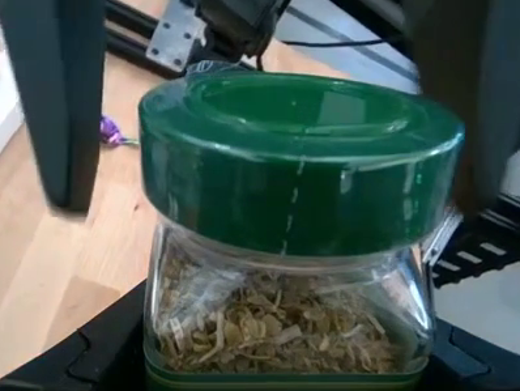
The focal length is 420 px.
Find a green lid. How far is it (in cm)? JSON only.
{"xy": [298, 164], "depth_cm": 4.4}
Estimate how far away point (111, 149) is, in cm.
46.7
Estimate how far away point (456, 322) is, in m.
1.767
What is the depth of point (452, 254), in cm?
71.4
